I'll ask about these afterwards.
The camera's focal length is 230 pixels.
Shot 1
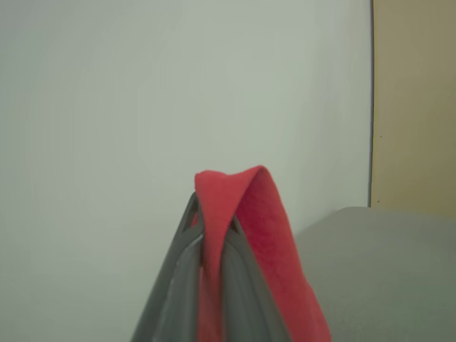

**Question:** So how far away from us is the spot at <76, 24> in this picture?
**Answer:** Somewhere near 39.6cm.

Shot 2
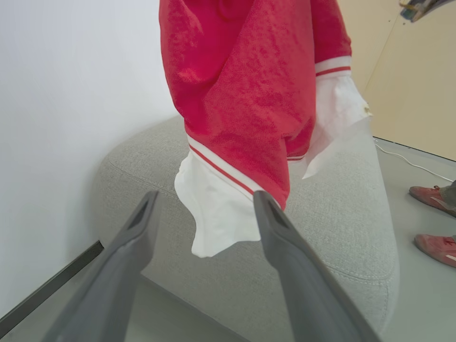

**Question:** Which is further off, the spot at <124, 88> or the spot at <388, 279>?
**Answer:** the spot at <124, 88>

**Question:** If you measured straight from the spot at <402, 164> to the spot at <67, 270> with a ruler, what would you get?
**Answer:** Just about 164.8cm.

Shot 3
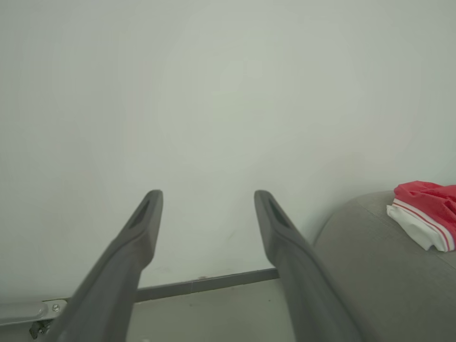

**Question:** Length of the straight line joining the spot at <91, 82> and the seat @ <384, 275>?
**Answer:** Roughly 65.8cm in a straight line.

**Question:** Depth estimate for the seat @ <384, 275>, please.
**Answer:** Close to 48.3cm.

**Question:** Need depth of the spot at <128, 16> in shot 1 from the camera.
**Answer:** Roughly 46.1cm from the viewpoint.

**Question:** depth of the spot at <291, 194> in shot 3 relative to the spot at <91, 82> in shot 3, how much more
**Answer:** 24.6cm.

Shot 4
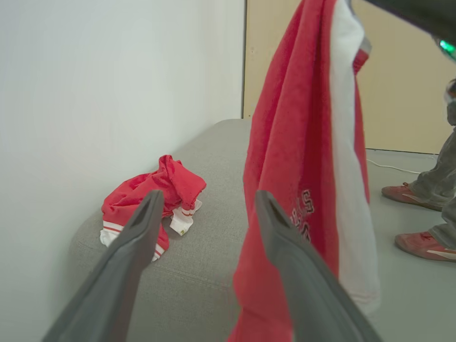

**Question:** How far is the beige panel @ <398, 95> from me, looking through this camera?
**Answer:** 148.1cm.

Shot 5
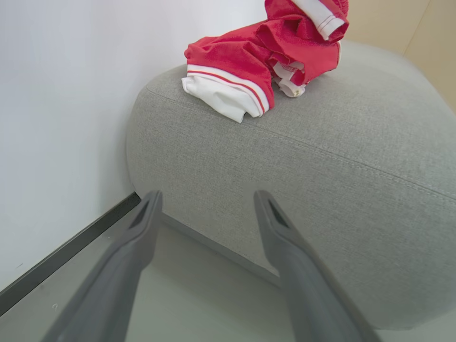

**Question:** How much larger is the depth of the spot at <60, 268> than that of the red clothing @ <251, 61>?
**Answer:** My estimate is 14.5cm.

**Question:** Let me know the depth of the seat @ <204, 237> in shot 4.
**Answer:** Around 40.6cm.

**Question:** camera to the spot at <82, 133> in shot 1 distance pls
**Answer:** Approximately 41.7cm.

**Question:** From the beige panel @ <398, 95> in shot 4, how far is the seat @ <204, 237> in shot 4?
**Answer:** roughly 164.8cm

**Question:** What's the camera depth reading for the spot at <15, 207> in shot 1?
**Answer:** About 35.4cm from the camera.

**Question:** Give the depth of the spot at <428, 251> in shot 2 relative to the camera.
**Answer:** Around 80.7cm.

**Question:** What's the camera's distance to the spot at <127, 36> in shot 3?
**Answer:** Roughly 36.1cm.

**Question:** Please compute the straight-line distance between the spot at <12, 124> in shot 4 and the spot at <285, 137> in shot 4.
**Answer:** 45.6cm or so.

